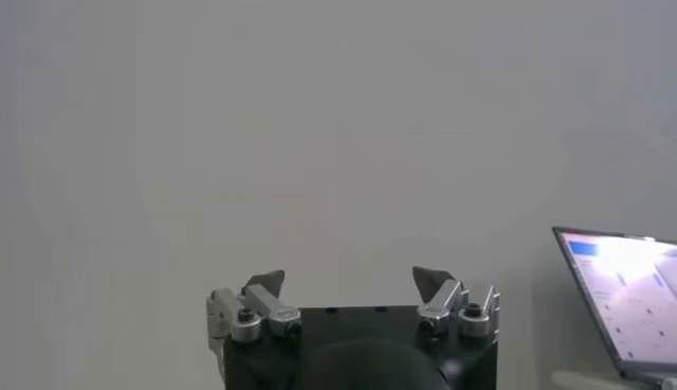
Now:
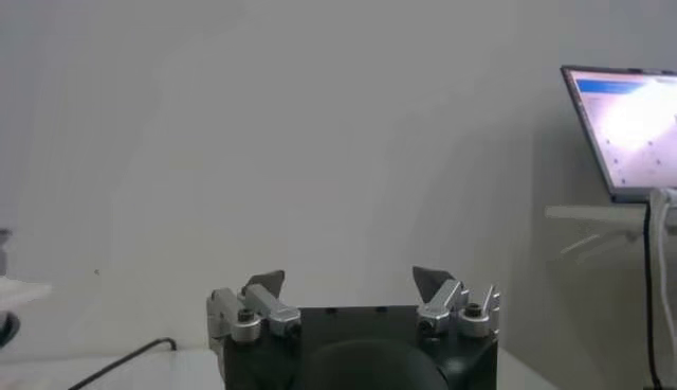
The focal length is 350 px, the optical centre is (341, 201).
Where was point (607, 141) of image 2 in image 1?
[606, 307]
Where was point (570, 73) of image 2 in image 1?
[562, 235]
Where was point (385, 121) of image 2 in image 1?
[386, 269]
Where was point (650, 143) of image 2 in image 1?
[648, 311]
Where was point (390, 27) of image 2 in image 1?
[394, 183]
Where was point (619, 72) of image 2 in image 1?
[604, 235]
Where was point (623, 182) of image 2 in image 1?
[630, 356]
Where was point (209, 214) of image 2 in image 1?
[198, 358]
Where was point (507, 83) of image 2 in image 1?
[502, 238]
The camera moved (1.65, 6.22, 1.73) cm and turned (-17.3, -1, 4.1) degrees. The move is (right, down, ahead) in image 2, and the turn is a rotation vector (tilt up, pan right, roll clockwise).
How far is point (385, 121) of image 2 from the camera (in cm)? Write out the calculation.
Same point in image 1: (386, 269)
Lens distortion: small
Corrected for the turn = (386, 269) rotated by (17.3, 1, -4.1) degrees = (393, 159)
Shift in y = 159 - 121 = 38 px
Pixels from centre = 159 - 201 = -42 px
Depth = (focal length · move down - pixels from centre · move ahead) / shift = (350 · 6.22 - (-42) · 1.73) / 38 = (2177 - (-72.66)) / 38 = 2249.66 / 38 = 59.2 cm
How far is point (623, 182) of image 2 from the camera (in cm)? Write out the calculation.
Same point in image 1: (630, 356)
Lens distortion: small
Corrected for the turn = (630, 356) rotated by (17.3, 1, -4.1) degrees = (625, 223)
Shift in y = 223 - 182 = 41 px
Pixels from centre = 223 - 201 = 22 px
Depth = (focal length · move down - pixels from centre · move ahead) / shift = (350 · 6.22 - 22 · 1.73) / 41 = (2177 - 38.06) / 41 = 2138.94 / 41 = 52.2 cm
